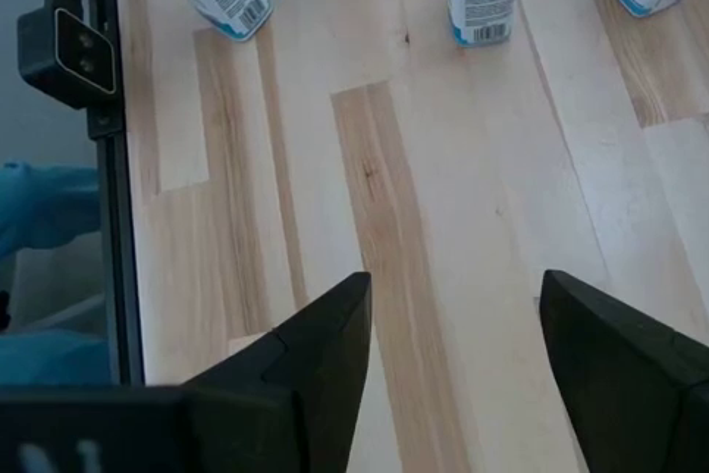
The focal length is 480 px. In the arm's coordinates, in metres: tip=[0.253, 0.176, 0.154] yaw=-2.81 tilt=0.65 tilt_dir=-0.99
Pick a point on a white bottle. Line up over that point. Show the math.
White bottle: at (488, 24)
Going straight down, the gripper lands at: (486, 322)
Offset right in the picture ≈ 0.008 m
Offset up in the picture ≈ 0.168 m
Picture right, in the arm's axes = (cos(yaw), sin(yaw)) = (cos(-2.81), sin(-2.81)) = (-0.946, -0.326)
Picture up, in the arm's axes = (-sin(yaw), cos(yaw)) = (0.326, -0.946)
Move = offset right × picture right + offset up × picture up = 0.008 × (-0.946, -0.326) + 0.168 × (0.326, -0.946) = (0.047, -0.162) m
New position = tip + move = (0.253, 0.176) + (0.047, -0.162) = (0.300, 0.014) m
Distance to move = √(0.047² + (-0.162)²) = 0.169 m
Lined up to begin with (within 0.02 m)? 0.169 ≥ 0.02, so no
